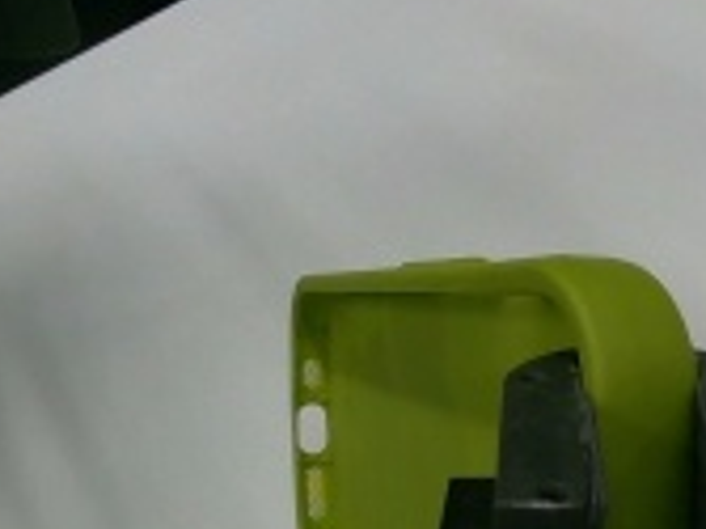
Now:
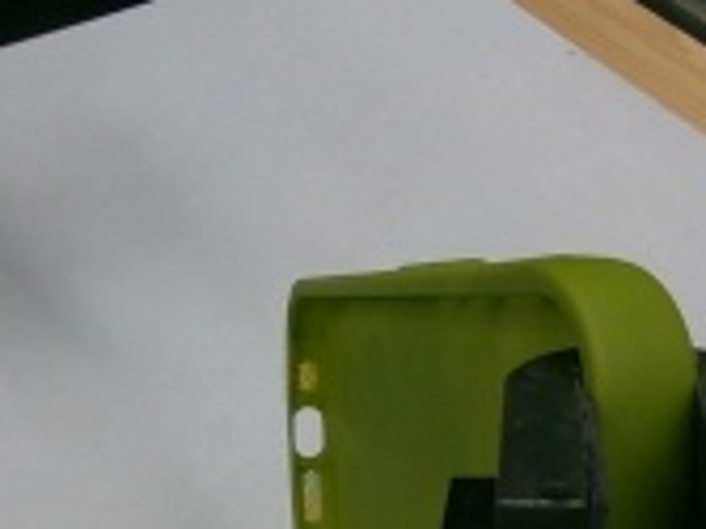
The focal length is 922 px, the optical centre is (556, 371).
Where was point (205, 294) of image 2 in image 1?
[440, 140]
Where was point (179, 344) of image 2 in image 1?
[419, 192]
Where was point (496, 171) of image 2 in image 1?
out of view
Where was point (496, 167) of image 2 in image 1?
out of view
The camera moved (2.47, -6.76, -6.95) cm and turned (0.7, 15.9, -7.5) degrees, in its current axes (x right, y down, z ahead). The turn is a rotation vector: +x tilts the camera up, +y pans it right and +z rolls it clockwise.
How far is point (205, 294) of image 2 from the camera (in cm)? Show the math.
Same point in image 1: (440, 140)
Lens distortion: small
With the camera's turn undone = (440, 140) rotated by (-0.7, -15.9, 7.5) degrees = (199, 104)
Shift in y = 104 - 294 = -190 px
Pixels from centre = 104 - 371 = -267 px
Depth = (focal length * move down - pixels from centre * move ahead) / shift = (922 * (-6.76) - (-267) * (-6.95)) / (-190) = (-6232.72 - 1855.65) / (-190) = -8088.37 / (-190) = 42.6 cm
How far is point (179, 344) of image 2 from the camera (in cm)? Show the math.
Same point in image 1: (419, 192)
Lens distortion: small
With the camera's turn undone = (419, 192) rotated by (-0.7, -15.9, 7.5) degrees = (167, 154)
Shift in y = 154 - 344 = -190 px
Pixels from centre = 154 - 371 = -217 px
Depth = (focal length * move down - pixels from centre * move ahead) / shift = (922 * (-6.76) - (-217) * (-6.95)) / (-190) = (-6232.72 - 1508.15) / (-190) = -7740.87 / (-190) = 40.7 cm
